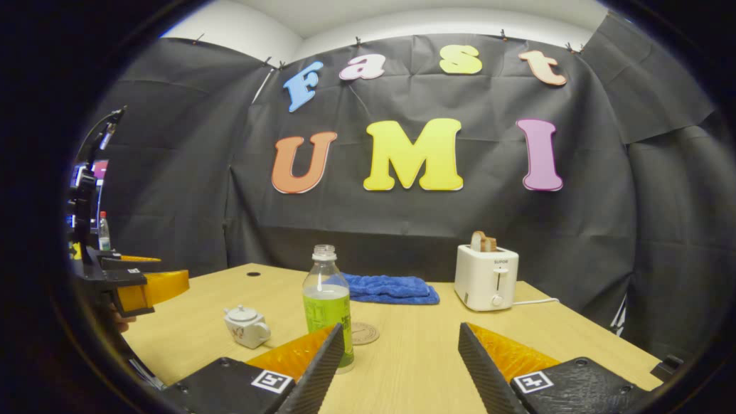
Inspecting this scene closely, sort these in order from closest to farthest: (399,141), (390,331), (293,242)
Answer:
(390,331)
(399,141)
(293,242)

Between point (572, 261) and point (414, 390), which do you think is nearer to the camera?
point (414, 390)

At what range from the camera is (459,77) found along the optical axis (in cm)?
81.2

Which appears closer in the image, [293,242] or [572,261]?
[572,261]

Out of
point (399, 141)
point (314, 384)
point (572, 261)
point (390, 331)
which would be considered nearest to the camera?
point (314, 384)

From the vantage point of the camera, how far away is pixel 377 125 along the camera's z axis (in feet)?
2.909

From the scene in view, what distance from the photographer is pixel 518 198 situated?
24.63 inches

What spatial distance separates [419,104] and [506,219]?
2.042 ft

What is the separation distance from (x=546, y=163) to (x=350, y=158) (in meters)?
0.747

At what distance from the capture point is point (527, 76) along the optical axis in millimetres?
683

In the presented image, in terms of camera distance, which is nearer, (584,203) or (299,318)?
(299,318)

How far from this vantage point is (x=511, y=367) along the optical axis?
61mm

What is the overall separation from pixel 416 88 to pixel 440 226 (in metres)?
0.696

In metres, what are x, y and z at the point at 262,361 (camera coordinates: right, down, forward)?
(-0.058, 0.083, 0.079)

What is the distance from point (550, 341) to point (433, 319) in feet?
0.880

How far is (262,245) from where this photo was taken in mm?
1039

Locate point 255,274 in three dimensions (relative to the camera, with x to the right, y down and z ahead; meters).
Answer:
(-0.471, 0.292, 0.813)

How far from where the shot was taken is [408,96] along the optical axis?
0.875 meters

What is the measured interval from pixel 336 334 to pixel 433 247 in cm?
65.6

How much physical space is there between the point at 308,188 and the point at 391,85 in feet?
2.148

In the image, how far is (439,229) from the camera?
0.725 m

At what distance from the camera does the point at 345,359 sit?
257 millimetres

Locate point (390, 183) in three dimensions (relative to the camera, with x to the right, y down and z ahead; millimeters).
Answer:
(81, -96, 824)
